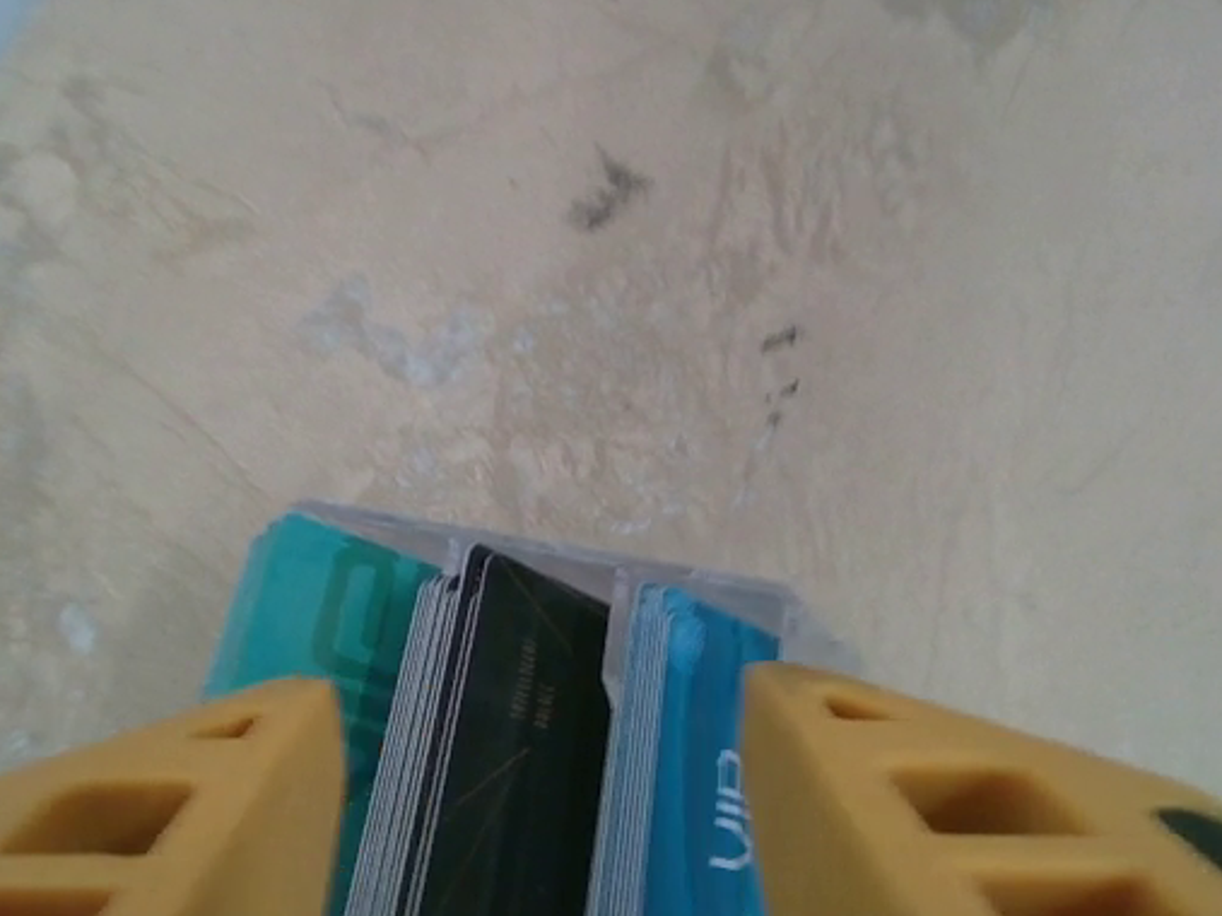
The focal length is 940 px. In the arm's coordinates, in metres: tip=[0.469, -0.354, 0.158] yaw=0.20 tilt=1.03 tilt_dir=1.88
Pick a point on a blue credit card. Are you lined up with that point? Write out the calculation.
Blue credit card: at (702, 871)
Going straight down, the gripper lands at: (616, 815)
Error right in the image ≈ 0.014 m
Error up in the image ≈ -0.008 m
Image right, in the arm's axes = (cos(yaw), sin(yaw)) = (cos(0.20), sin(0.20)) = (0.980, 0.199)
Image up, in the arm's axes = (-sin(yaw), cos(yaw)) = (-0.199, 0.980)
Move = error right × image right + error up × image up = 0.014 × (0.980, 0.199) + (-0.008) × (-0.199, 0.980) = (0.015, -0.005) m
New position = tip + move = (0.469, -0.354) + (0.015, -0.005) = (0.484, -0.359) m
Distance to move = √(0.015² + (-0.005)²) = 0.016 m
Lined up (within 0.02 m)? 0.016 < 0.02, so yes
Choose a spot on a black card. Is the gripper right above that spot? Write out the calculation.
Black card: at (509, 852)
Going straight down, the gripper lands at: (616, 815)
Error right in the image ≈ -0.018 m
Error up in the image ≈ -0.005 m
Image right, in the arm's axes = (cos(yaw), sin(yaw)) = (cos(0.20), sin(0.20)) = (0.980, 0.199)
Image up, in the arm's axes = (-sin(yaw), cos(yaw)) = (-0.199, 0.980)
Move = error right × image right + error up × image up = -0.018 × (0.980, 0.199) + (-0.005) × (-0.199, 0.980) = (-0.017, -0.008) m
New position = tip + move = (0.469, -0.354) + (-0.017, -0.008) = (0.452, -0.362) m
Distance to move = √((-0.017)² + (-0.008)²) = 0.019 m
Lined up (within 0.02 m)? 0.019 < 0.02, so yes
